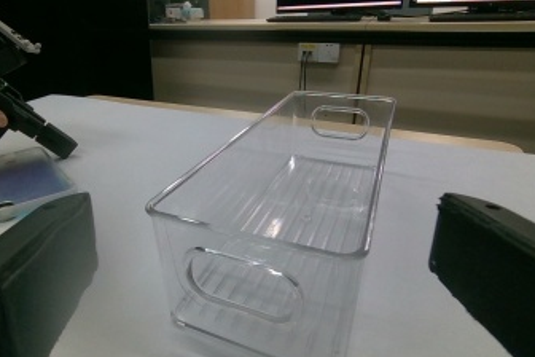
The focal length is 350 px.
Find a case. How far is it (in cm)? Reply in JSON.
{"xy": [261, 217], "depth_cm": 28.3}
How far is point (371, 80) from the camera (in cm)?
142.5
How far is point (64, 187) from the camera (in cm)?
33.9
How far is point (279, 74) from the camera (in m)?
1.550
